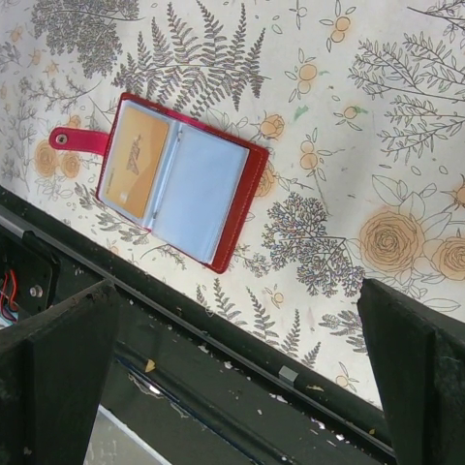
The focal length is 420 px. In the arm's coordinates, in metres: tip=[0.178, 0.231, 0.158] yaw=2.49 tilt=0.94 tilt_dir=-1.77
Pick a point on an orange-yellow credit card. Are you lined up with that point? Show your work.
Orange-yellow credit card: at (141, 131)
Spot straight below the gripper: (361, 251)
Gap right in the image ≈ -0.183 m
Gap up in the image ≈ 0.096 m
Image right, in the arm's axes = (cos(yaw), sin(yaw)) = (cos(2.49), sin(2.49)) = (-0.795, 0.606)
Image up, in the arm's axes = (-sin(yaw), cos(yaw)) = (-0.606, -0.795)
Move = gap right × image right + gap up × image up = -0.183 × (-0.795, 0.606) + 0.096 × (-0.606, -0.795) = (0.087, -0.187) m
New position = tip + move = (0.178, 0.231) + (0.087, -0.187) = (0.265, 0.044) m
Distance to move = √(0.087² + (-0.187)²) = 0.206 m
Lined up (within 0.02 m)? 0.206 ≥ 0.02, so no
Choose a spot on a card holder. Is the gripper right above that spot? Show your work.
Card holder: at (181, 171)
Spot straight below the gripper: (361, 251)
Gap right in the image ≈ -0.140 m
Gap up in the image ≈ 0.059 m
Image right, in the arm's axes = (cos(yaw), sin(yaw)) = (cos(2.49), sin(2.49)) = (-0.795, 0.606)
Image up, in the arm's axes = (-sin(yaw), cos(yaw)) = (-0.606, -0.795)
Move = gap right × image right + gap up × image up = -0.140 × (-0.795, 0.606) + 0.059 × (-0.606, -0.795) = (0.076, -0.132) m
New position = tip + move = (0.178, 0.231) + (0.076, -0.132) = (0.254, 0.099) m
Distance to move = √(0.076² + (-0.132)²) = 0.152 m
Lined up (within 0.02 m)? 0.152 ≥ 0.02, so no
